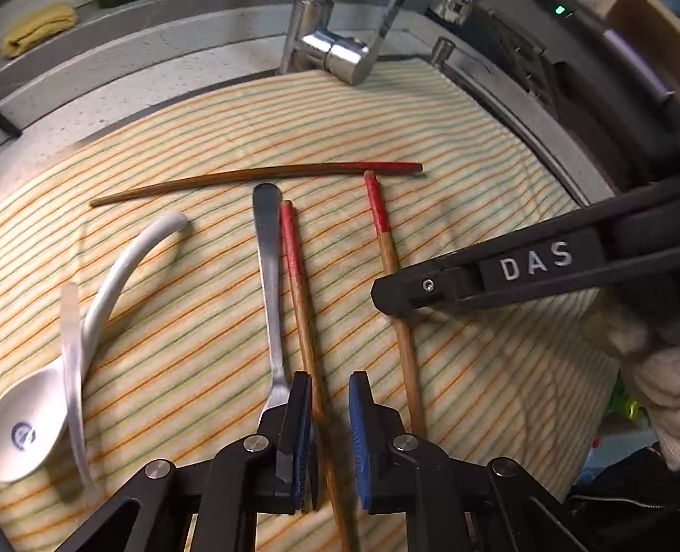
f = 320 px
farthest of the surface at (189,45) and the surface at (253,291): The surface at (189,45)
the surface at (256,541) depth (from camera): 103 millimetres
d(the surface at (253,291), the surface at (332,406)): 68 millimetres
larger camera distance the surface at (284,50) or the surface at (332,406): The surface at (284,50)
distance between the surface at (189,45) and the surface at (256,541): 455 millimetres
